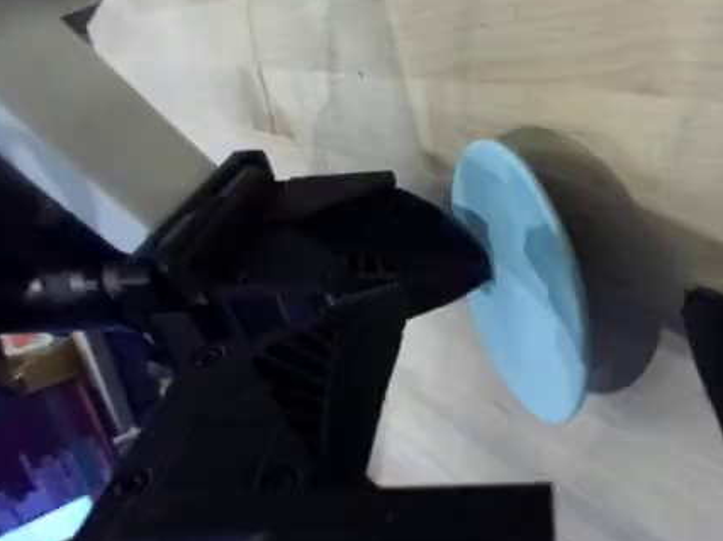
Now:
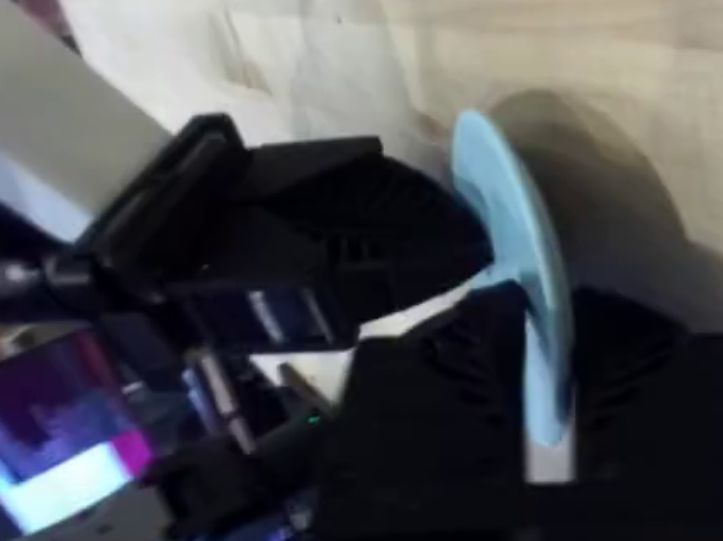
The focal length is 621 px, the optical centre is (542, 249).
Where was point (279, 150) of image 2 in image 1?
[305, 181]
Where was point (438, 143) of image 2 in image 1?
[441, 178]
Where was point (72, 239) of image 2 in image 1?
[131, 250]
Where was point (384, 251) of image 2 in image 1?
[392, 266]
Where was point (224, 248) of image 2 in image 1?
[255, 259]
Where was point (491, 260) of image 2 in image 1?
[489, 275]
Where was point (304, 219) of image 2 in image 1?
[324, 238]
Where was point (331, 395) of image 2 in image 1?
hidden
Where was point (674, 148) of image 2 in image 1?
[637, 176]
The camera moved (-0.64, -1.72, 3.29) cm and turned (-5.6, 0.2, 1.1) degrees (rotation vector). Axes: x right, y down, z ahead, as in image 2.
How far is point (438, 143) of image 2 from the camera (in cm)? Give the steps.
In image 1: (441, 178)
Lens distortion: small
With the camera's turn undone = (441, 178) rotated by (5.6, -0.2, -1.1) degrees = (435, 118)
Disparity in y = 118 - 143 = -25 px
Pixels from centre = 118 - 249 = -131 px
Depth = (focal length · move down - pixels from centre · move ahead) / disparity = (621 · (-1.72) - (-131) · 3.29) / (-25) = (-1068.12 - (-430.99)) / (-25) = -637.13 / (-25) = 25.5 cm
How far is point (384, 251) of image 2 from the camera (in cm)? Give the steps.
In image 1: (392, 266)
Lens distortion: small
With the camera's turn undone = (392, 266) rotated by (5.6, -0.2, -1.1) degrees = (389, 208)
Disparity in y = 208 - 251 = -43 px
Pixels from centre = 208 - 249 = -41 px
Depth = (focal length · move down - pixels from centre · move ahead) / disparity = (621 · (-1.72) - (-41) · 3.29) / (-43) = (-1068.12 - (-134.89)) / (-43) = -933.23 / (-43) = 21.7 cm
